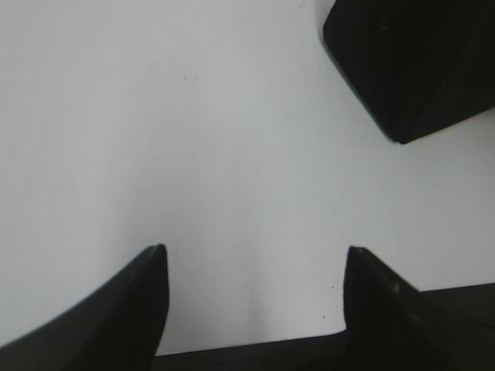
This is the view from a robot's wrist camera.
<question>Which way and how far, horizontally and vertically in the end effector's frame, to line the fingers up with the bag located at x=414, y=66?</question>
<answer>14cm to the right, 4cm up</answer>
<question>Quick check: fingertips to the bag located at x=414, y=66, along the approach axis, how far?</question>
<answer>24cm</answer>
